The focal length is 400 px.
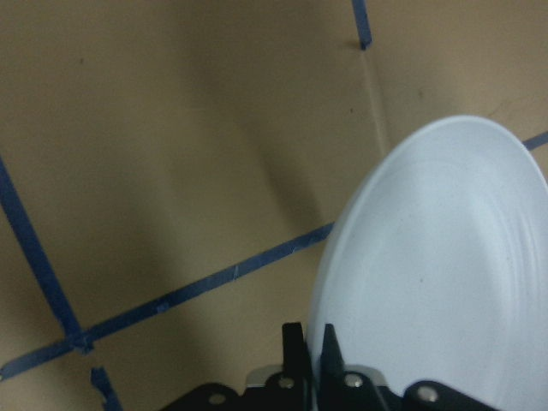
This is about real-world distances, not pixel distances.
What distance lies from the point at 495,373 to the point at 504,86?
214 millimetres

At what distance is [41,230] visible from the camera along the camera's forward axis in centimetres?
21.5

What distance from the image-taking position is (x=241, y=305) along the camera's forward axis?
0.26 meters

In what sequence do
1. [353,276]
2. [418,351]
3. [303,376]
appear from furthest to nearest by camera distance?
[418,351], [353,276], [303,376]

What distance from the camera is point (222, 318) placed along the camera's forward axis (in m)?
0.26

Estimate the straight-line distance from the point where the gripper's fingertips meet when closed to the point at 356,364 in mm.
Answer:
40

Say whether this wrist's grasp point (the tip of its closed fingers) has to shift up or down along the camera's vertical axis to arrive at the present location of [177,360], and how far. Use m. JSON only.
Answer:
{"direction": "down", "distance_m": 0.040}

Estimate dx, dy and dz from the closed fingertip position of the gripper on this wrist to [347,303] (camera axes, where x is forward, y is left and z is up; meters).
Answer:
(0.027, -0.021, 0.012)

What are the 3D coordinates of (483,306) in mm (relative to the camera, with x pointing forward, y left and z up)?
(234, -122, -60)

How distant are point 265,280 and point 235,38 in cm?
15.3

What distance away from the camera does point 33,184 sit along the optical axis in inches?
8.30

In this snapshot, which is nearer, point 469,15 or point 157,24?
point 157,24

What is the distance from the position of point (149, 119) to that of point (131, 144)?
0.02 metres

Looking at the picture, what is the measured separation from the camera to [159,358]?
24.6 cm

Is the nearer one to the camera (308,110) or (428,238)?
(428,238)

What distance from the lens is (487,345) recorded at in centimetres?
23.5

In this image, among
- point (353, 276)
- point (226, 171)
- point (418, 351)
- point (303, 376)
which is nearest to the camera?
point (303, 376)

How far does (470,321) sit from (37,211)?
25.2 cm

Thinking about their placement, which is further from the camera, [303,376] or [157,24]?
[157,24]

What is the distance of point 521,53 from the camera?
1.024ft

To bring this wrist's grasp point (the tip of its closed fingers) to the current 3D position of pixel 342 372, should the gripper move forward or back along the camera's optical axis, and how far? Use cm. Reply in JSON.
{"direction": "back", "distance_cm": 4.3}

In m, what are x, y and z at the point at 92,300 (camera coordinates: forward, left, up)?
(0.228, 0.107, -0.055)

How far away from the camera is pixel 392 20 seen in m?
0.27

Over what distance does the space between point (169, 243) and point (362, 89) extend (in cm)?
16.2

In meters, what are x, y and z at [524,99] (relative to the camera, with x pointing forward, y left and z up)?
(0.319, -0.200, 0.085)

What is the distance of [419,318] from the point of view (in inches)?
8.38

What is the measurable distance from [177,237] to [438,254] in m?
0.15
